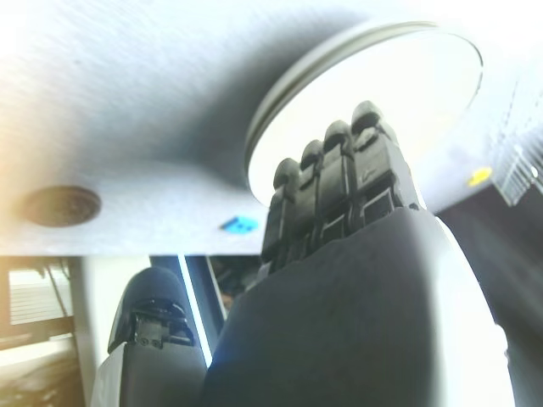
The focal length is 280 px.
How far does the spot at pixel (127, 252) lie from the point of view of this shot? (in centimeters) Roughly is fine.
Roughly 30 cm.

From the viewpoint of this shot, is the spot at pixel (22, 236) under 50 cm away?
Yes

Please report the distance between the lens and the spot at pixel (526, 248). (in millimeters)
Looks like 831 mm.

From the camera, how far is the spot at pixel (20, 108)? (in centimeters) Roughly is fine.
Approximately 13 cm.

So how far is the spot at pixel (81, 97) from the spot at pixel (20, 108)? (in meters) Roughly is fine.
approx 0.03 m

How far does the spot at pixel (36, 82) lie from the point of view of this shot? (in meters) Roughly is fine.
The camera is 0.12 m from the spot at pixel (36, 82).

